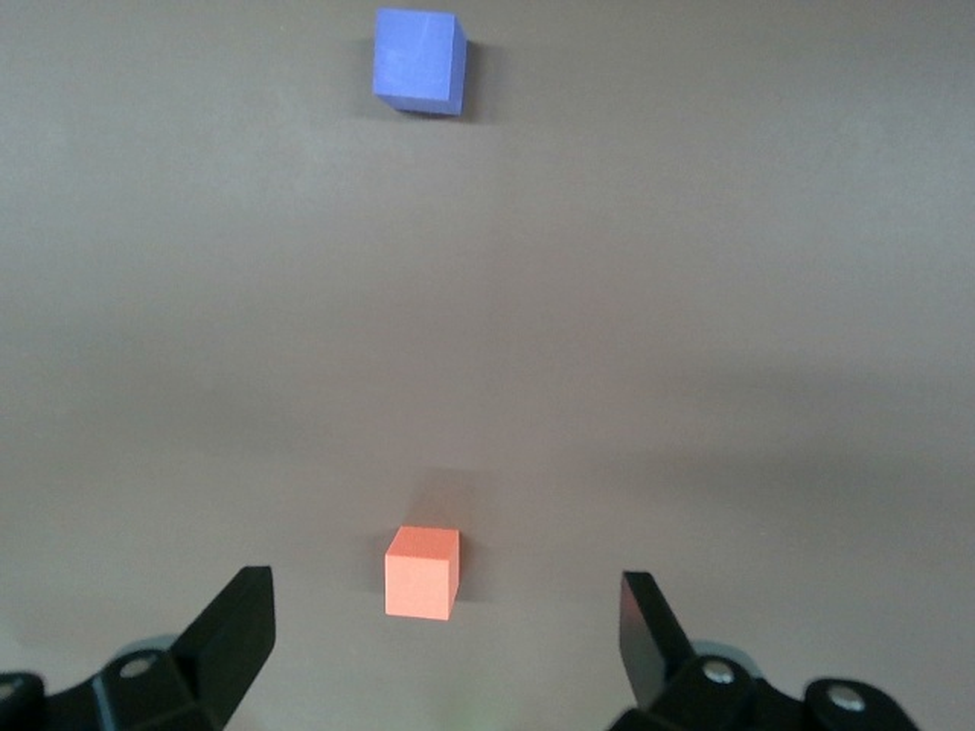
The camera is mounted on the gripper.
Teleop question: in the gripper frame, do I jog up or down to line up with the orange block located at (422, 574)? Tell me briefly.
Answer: The gripper should go down.
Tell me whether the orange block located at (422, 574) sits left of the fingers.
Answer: Yes
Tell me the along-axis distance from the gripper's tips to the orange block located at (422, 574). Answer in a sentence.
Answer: For the fingertips to be even with the orange block located at (422, 574), the arm must advance 36.3 centimeters.
